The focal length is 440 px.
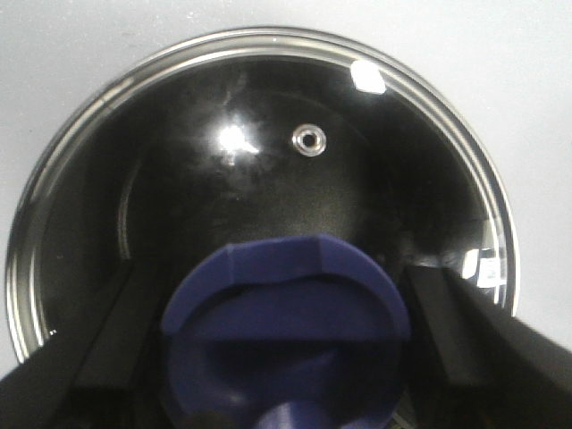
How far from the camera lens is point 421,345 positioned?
91mm

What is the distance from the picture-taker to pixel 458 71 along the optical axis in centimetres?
23.8

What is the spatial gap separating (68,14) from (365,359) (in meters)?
0.21

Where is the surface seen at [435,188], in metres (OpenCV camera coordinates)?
(0.058, -0.003, 0.172)

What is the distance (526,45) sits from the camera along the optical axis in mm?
240

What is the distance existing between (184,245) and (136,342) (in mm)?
155

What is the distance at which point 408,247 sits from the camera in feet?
0.73

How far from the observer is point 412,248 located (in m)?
0.22

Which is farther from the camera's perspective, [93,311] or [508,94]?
[508,94]

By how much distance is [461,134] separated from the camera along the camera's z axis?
14.9cm

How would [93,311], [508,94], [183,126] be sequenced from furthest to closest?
[508,94]
[183,126]
[93,311]

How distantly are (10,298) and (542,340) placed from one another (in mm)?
149

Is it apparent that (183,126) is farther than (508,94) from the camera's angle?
No

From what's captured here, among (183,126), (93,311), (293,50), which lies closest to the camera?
(93,311)

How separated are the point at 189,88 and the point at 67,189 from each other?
0.05m

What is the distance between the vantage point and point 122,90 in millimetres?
137

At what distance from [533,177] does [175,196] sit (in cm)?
20.0

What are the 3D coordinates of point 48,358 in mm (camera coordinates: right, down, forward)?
(-41, 28, 75)

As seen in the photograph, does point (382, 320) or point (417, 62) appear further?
point (417, 62)

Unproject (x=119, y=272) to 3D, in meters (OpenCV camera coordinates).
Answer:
(-0.038, 0.018, 0.101)

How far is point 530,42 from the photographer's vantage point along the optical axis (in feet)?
0.79

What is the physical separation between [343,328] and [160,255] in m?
0.16

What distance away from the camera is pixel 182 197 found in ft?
0.75
